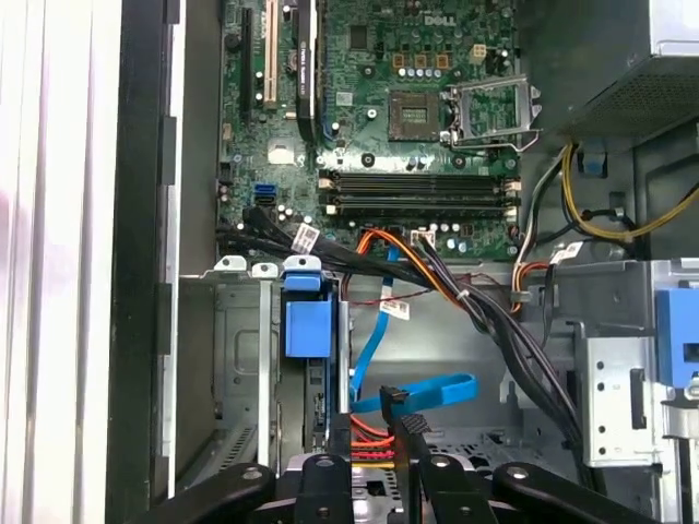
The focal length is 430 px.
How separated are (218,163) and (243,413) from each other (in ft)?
0.666

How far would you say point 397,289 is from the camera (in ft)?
1.012

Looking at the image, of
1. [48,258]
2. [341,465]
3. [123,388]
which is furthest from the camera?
[48,258]

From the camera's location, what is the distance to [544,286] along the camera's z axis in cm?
32.1

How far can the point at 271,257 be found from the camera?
0.344 meters

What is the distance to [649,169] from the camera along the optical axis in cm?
35.7

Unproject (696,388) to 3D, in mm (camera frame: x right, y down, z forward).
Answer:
(166, 57, 203)

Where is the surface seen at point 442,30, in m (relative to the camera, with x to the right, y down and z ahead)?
(0.080, -0.201, 0.362)

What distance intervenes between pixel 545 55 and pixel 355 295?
233mm

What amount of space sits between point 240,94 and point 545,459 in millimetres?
367

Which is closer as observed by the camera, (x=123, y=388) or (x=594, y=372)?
(x=123, y=388)

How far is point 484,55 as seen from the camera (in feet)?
1.153

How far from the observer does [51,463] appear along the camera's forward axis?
0.349 metres

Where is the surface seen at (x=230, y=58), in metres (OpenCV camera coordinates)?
(-0.096, -0.173, 0.354)

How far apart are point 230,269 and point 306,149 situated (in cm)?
17.9

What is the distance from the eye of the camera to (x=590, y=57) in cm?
27.0

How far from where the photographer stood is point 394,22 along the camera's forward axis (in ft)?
1.189

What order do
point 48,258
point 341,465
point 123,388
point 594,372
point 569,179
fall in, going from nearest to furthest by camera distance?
point 341,465 < point 123,388 < point 594,372 < point 569,179 < point 48,258

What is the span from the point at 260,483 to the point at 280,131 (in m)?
0.300

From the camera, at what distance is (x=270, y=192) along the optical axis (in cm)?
34.2

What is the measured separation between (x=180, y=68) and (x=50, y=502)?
0.359 meters

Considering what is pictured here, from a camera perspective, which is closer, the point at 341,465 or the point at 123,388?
the point at 341,465
